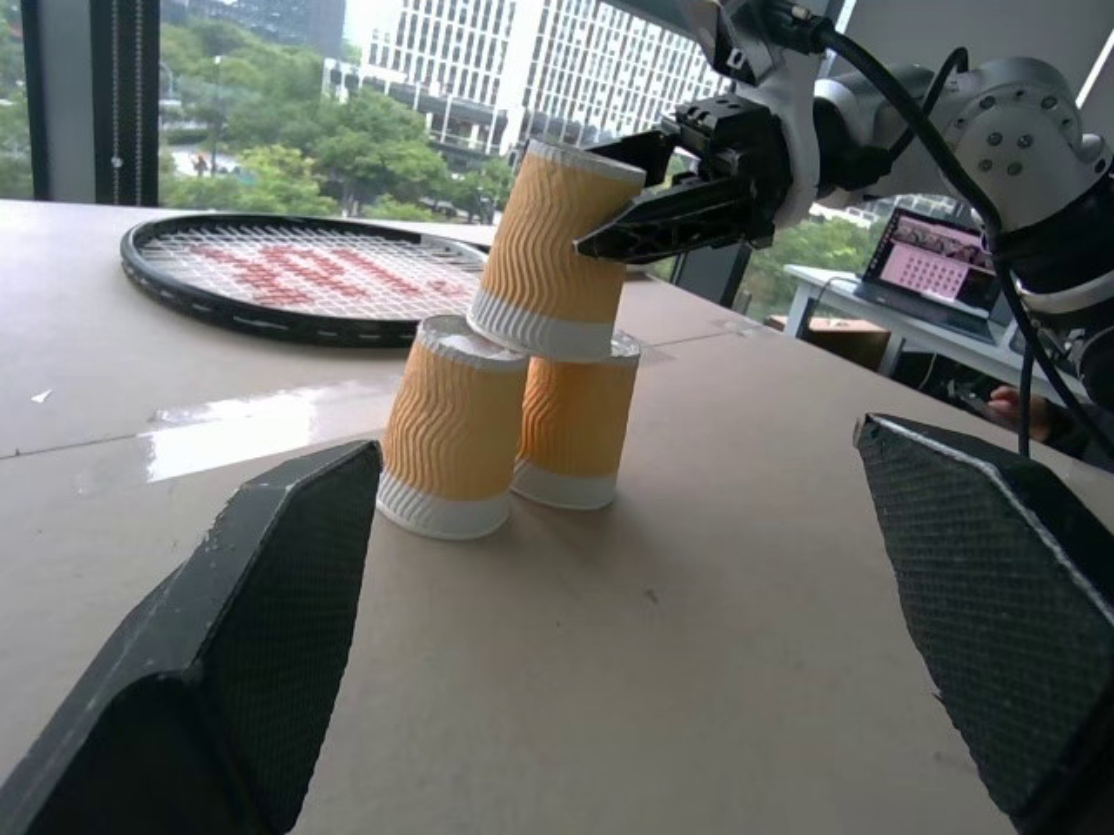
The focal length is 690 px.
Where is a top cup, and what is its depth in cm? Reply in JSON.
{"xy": [547, 300], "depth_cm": 28.7}
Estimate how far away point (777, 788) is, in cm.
22.6
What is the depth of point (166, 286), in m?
0.431
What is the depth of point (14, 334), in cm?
36.4
